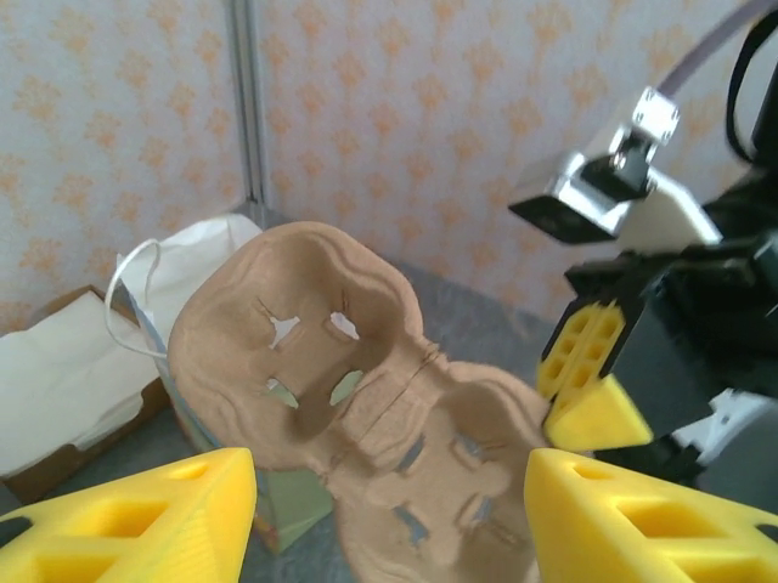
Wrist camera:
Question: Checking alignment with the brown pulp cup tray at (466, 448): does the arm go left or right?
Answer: right

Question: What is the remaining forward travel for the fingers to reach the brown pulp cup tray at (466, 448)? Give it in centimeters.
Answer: 11

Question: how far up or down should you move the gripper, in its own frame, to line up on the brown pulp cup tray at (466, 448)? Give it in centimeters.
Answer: 10 down

